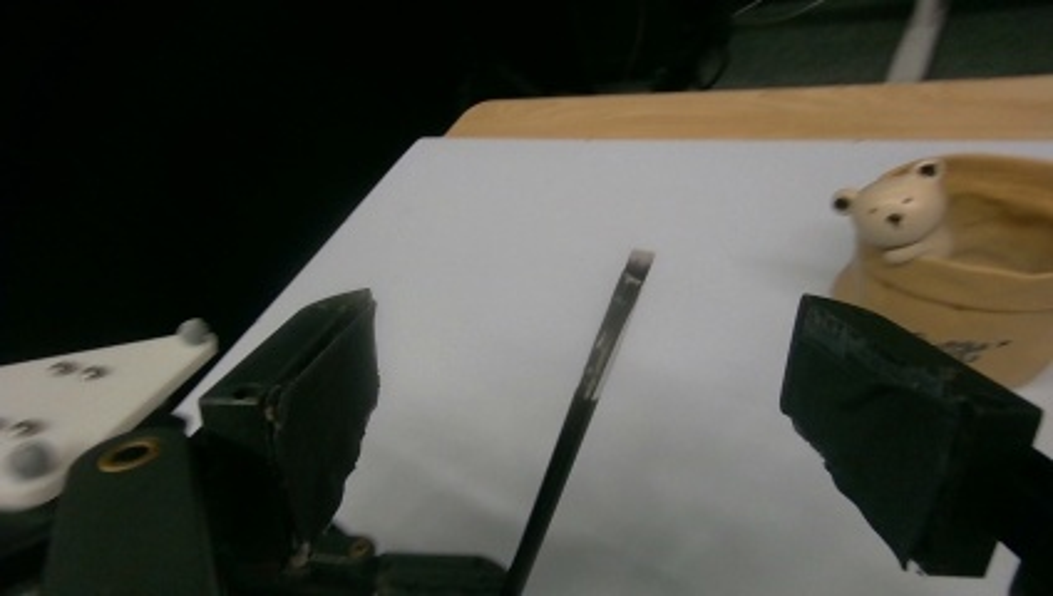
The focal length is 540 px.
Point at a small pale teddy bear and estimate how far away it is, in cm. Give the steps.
Position in the image: (897, 209)
Endpoints: (887, 175), (899, 261)
Apparent size = √((899 − 887)² + (261 − 175)²) = 87 px
Real size ≈ 3.2 cm
Distance from the camera = focal length × real size / apparent size = 540 × 3.2 / 87 = 19.9 cm
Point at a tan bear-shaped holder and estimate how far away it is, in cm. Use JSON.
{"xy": [959, 284], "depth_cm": 19.1}
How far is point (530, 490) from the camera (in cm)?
27.0
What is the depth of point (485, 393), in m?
0.319
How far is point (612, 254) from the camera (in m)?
0.357
